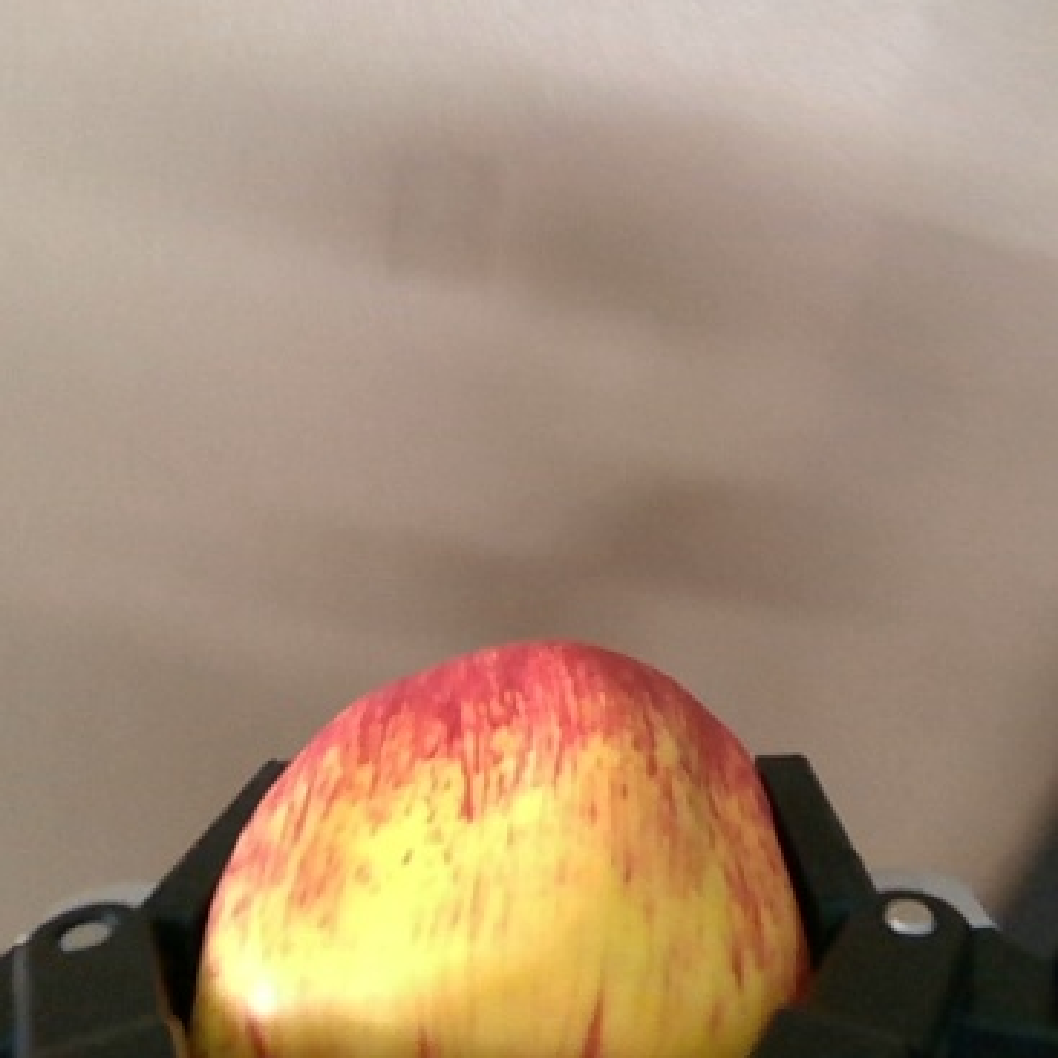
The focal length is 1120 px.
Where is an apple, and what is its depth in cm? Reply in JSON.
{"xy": [520, 860], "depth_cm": 10.4}
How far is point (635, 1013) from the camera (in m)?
0.098
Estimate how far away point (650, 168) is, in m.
0.238
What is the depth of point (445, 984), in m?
0.097
